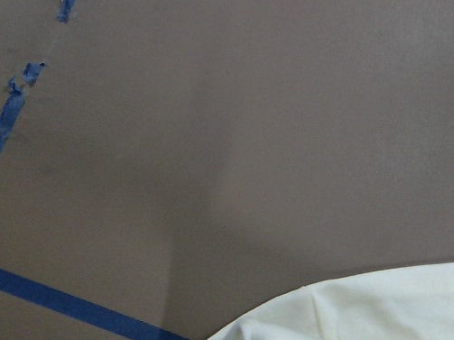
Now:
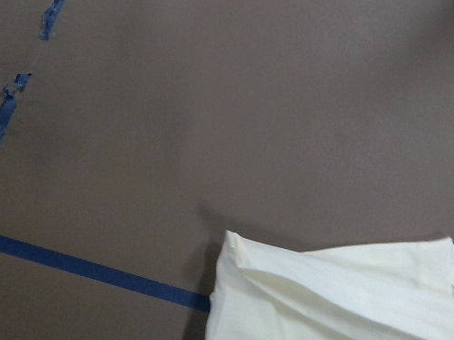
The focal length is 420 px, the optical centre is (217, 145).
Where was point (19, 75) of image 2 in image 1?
[29, 65]
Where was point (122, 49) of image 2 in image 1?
[157, 35]
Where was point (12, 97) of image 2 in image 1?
[19, 93]
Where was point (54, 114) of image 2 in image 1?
[70, 116]
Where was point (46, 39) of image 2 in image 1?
[65, 20]
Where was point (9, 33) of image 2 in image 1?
[20, 13]
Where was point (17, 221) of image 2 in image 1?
[17, 250]
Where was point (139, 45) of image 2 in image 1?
[179, 31]
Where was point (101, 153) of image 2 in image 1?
[125, 168]
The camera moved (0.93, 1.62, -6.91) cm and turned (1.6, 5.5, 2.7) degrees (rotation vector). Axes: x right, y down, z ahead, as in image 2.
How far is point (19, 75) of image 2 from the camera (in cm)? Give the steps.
In image 1: (29, 65)
Lens distortion: small
With the camera's turn undone = (29, 65) rotated by (-1.6, -5.5, -2.7) degrees = (-24, 84)
Shift in x = -24 - 19 = -43 px
Pixels from centre = -24 - 217 = -241 px
Depth = (focal length * move right - pixels from centre * move ahead) / shift = (420 * 0.93 - (-241) * (-6.91)) / (-43) = (390.6 - 1665.31) / (-43) = -1274.71 / (-43) = 29.6 cm
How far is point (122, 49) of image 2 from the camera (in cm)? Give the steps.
In image 1: (157, 35)
Lens distortion: small
With the camera's turn undone = (157, 35) rotated by (-1.6, -5.5, -2.7) degrees = (111, 49)
Shift in x = 111 - 122 = -11 px
Pixels from centre = 111 - 217 = -106 px
Depth = (focal length * move right - pixels from centre * move ahead) / shift = (420 * 0.93 - (-106) * (-6.91)) / (-11) = (390.6 - 732.46) / (-11) = -341.86 / (-11) = 31.1 cm
